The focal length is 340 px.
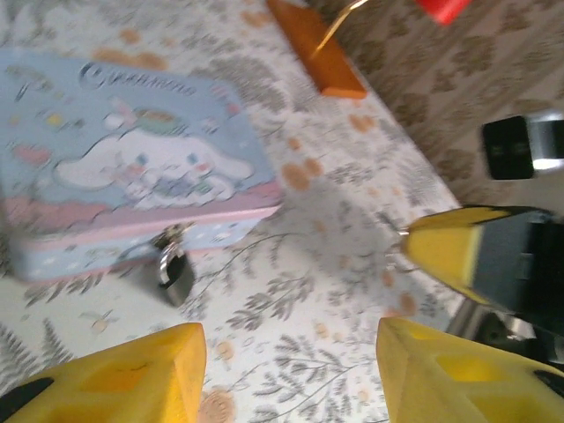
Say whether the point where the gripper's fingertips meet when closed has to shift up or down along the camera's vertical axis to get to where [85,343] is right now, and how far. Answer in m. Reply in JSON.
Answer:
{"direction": "down", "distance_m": 0.048}

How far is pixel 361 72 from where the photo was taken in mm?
736

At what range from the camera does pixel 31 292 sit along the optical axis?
0.696 feet

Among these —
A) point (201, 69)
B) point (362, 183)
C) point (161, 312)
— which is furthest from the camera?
point (362, 183)

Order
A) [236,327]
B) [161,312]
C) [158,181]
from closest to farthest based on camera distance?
[158,181], [161,312], [236,327]

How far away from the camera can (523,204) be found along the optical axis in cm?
60.8

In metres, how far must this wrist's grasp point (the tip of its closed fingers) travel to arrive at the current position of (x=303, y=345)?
0.22

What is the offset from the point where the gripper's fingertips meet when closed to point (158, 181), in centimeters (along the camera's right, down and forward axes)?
(-8.1, -5.3, 12.1)

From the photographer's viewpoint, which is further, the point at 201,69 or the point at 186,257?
the point at 201,69

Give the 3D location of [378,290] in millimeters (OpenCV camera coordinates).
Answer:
(106, 89, 390)

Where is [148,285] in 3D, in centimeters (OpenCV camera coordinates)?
(-10.1, 5.4, 25.3)

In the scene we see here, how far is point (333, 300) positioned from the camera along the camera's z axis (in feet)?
1.14

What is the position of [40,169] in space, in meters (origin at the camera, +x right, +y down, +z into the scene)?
(-0.128, -0.022, 0.178)

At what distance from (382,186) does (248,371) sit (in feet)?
1.13

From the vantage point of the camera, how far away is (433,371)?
64mm

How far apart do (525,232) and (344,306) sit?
0.639 ft

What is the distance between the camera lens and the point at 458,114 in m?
0.64

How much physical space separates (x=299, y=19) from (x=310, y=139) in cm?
28.2

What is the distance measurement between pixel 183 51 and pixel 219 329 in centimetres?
32.9

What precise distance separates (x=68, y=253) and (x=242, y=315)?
0.14 m

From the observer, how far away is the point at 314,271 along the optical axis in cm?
35.0

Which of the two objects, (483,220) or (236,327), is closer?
(483,220)

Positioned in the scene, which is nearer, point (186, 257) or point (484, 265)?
point (484, 265)

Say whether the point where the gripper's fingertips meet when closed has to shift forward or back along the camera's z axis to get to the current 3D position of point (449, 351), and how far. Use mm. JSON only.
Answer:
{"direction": "back", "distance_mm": 22}

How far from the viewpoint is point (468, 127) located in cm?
63.2

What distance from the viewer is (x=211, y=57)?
43.6cm

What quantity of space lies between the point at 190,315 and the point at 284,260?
10.9 centimetres
